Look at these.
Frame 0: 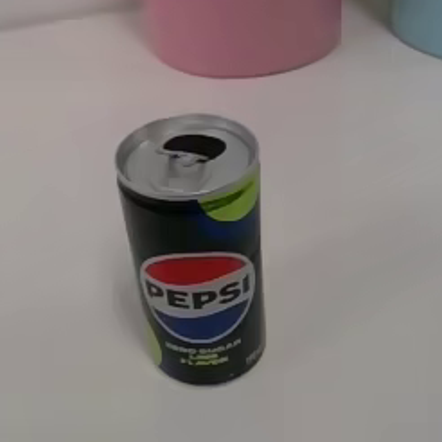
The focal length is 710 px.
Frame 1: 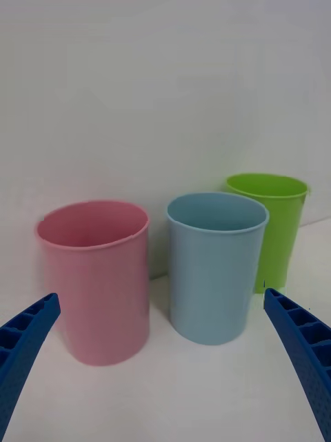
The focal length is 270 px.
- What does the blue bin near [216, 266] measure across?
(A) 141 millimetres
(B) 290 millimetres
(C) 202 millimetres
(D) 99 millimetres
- (A) 141 millimetres
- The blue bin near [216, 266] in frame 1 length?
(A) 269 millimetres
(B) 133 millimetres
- (A) 269 millimetres
